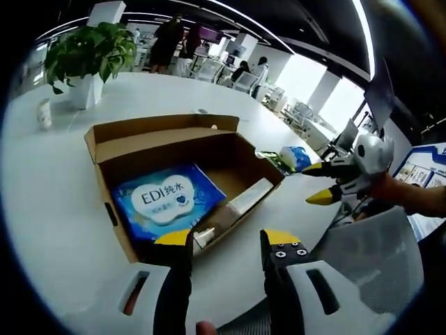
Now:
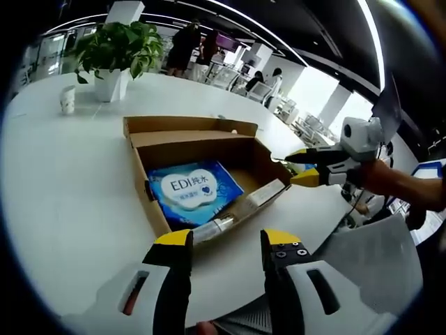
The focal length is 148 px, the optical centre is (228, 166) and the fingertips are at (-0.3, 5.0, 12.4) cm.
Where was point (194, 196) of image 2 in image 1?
[168, 208]
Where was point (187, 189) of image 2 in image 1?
[160, 201]
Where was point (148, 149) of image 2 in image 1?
[114, 162]
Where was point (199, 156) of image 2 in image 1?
[173, 160]
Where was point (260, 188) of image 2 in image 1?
[244, 192]
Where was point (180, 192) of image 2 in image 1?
[151, 205]
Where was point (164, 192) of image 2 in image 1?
[135, 207]
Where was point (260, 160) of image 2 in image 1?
[243, 156]
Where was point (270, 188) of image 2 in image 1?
[255, 190]
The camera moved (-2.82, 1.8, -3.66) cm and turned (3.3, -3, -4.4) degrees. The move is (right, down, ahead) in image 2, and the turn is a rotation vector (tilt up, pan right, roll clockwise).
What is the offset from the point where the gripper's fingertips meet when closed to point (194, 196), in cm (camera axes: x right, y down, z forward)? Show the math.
In image 1: (168, 208)
Lens distortion: too large to triangulate
Depth ≈ 24.1 cm
Right of the camera ≈ -5.7 cm
Down from the camera ≈ 5.1 cm
Offset = (right, down, depth) - fingertips = (-5.7, 5.1, 24.1) - (-0.3, 5.0, 12.4) = (-5.4, 0.1, 11.7) cm
Would closing now pinch that exact spot? no
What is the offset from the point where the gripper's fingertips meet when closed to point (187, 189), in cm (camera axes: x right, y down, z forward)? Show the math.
In image 1: (160, 201)
Lens distortion: too large to triangulate
Depth ≈ 24.3 cm
Right of the camera ≈ -6.9 cm
Down from the camera ≈ 3.9 cm
Offset = (right, down, depth) - fingertips = (-6.9, 3.9, 24.3) - (-0.3, 5.0, 12.4) = (-6.6, -1.1, 11.9) cm
Would closing now pinch that exact spot? no
